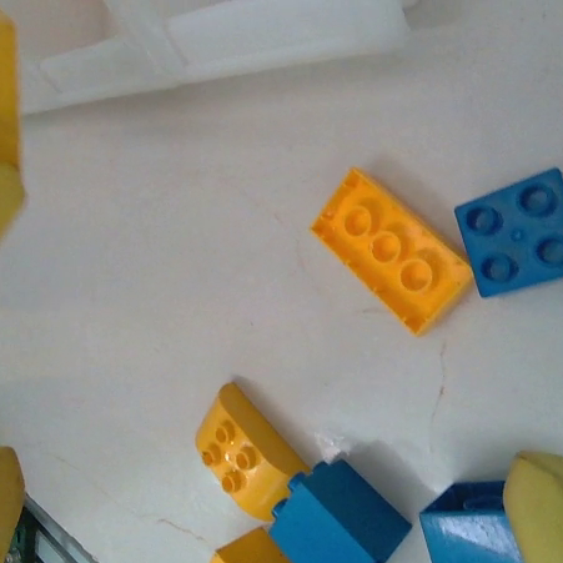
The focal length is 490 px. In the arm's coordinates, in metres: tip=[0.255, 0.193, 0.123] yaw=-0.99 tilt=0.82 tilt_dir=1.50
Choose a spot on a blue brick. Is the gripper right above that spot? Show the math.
Blue brick: at (524, 234)
Going straight down, the gripper lands at: (460, 388)
Error right in the image ~ 0.026 m
Error up in the image ~ 0.052 m
Image right, in the arm's axes = (cos(yaw), sin(yaw)) = (cos(-0.99), sin(-0.99)) = (0.549, -0.836)
Image up, in the arm's axes = (-sin(yaw), cos(yaw)) = (0.836, 0.549)
Move = error right * image right + error up * image up = 0.026 * (0.549, -0.836) + 0.052 * (0.836, 0.549) = (0.058, 0.007) m
Target = tip + move = (0.255, 0.193) + (0.058, 0.007) = (0.313, 0.200) m
Length of the move = sqrt(0.058**2 + 0.007**2) = 0.058 m
Lined up (within 0.02 m)? 0.058 >= 0.02, so no
